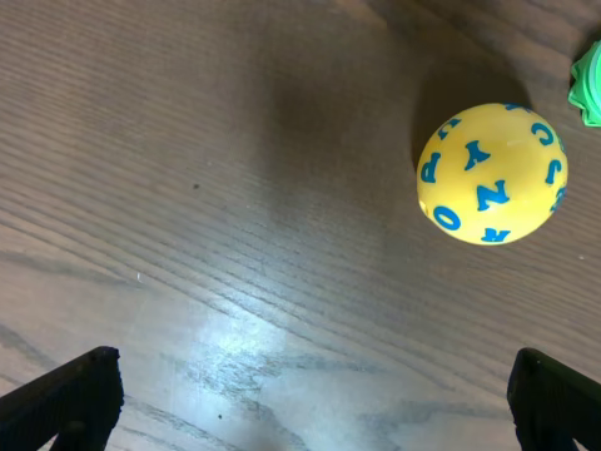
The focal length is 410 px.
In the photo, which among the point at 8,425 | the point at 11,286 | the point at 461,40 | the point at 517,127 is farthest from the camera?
the point at 11,286

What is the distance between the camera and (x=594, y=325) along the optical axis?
230mm

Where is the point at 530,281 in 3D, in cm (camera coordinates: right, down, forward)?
(13.2, 3.2, 23.0)

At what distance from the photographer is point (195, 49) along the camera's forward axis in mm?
225

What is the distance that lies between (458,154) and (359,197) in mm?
68

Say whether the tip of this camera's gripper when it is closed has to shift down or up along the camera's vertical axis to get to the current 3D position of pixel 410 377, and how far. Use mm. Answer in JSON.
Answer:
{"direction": "down", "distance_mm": 55}

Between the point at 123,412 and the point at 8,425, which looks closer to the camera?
the point at 8,425

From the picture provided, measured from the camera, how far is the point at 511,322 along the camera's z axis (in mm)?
232

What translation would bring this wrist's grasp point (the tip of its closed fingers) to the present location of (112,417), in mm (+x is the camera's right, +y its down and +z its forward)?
(-45, 10, -1)

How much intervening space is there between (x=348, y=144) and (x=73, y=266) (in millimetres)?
173

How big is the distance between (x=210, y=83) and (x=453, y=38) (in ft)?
0.446

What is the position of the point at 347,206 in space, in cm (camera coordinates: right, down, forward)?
(2.7, -1.1, 23.0)

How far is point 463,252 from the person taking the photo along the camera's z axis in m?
0.230

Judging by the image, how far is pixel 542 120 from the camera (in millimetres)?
172

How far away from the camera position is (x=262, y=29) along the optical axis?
22.3 centimetres

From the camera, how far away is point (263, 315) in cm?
23.6

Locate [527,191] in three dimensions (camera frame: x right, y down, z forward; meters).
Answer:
(0.093, -0.014, 0.164)

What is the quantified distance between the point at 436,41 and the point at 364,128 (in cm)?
6.1

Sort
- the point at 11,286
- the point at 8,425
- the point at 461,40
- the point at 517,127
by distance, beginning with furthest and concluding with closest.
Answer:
the point at 11,286 > the point at 461,40 > the point at 517,127 > the point at 8,425

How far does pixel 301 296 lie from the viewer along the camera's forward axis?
23.5 cm

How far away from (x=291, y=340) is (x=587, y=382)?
178 mm

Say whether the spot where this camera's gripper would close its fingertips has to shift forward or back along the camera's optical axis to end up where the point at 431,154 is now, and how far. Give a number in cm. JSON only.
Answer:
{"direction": "forward", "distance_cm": 9.1}

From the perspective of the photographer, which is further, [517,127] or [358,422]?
[358,422]

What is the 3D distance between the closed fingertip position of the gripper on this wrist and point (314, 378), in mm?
154

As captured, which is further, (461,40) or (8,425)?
(461,40)

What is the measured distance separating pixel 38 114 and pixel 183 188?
3.62 inches

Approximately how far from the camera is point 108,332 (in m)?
0.240
